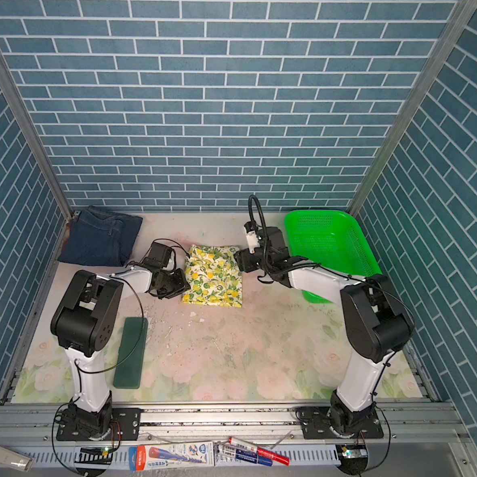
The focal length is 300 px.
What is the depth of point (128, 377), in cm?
81.0
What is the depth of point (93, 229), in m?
1.09
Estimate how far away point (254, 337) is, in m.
0.91
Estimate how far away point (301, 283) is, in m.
0.68
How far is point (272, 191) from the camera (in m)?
1.20
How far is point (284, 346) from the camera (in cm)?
88.8
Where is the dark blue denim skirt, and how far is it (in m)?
(97, 236), 1.076 m
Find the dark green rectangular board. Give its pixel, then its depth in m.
(129, 373), 0.811 m
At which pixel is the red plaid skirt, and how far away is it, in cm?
(69, 225), 112.3 cm
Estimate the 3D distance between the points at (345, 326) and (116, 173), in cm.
92.3
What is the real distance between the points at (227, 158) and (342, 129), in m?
0.39
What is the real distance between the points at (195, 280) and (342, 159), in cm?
69.0
